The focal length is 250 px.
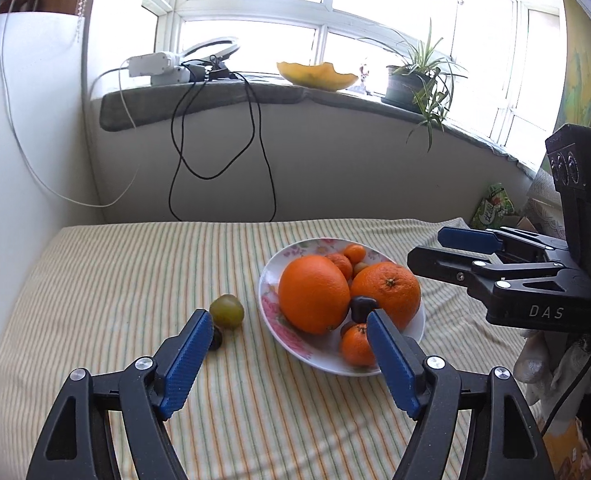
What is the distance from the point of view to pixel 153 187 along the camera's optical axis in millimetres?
467

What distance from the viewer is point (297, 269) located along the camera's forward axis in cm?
22.0

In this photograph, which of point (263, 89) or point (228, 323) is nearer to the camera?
point (228, 323)

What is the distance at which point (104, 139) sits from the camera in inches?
14.69

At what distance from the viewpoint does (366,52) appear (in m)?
1.004

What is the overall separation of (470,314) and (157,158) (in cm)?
60.6

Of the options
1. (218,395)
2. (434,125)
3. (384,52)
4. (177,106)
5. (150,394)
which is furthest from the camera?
(384,52)

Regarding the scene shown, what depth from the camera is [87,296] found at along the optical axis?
0.213m

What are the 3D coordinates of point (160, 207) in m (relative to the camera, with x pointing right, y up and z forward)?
(-0.299, 0.075, 0.498)

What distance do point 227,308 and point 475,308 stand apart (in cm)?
33.2

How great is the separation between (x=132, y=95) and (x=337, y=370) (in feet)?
1.782

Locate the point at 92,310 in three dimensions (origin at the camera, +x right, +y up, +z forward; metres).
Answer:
(-0.225, -0.077, 0.202)

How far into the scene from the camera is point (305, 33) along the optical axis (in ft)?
3.005

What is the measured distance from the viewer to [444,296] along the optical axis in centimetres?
29.5

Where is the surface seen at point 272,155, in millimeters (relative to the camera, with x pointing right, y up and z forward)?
(-47, 177, 501)

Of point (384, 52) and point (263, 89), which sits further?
point (384, 52)

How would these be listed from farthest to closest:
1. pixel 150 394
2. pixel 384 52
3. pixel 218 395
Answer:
pixel 384 52 > pixel 218 395 > pixel 150 394

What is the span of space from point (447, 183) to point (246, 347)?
72.6 cm

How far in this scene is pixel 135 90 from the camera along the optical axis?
347 mm

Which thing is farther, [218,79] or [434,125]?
[434,125]

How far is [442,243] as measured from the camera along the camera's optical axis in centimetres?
19.4

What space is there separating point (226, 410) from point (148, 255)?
8.50 inches

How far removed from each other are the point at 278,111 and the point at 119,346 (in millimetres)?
461
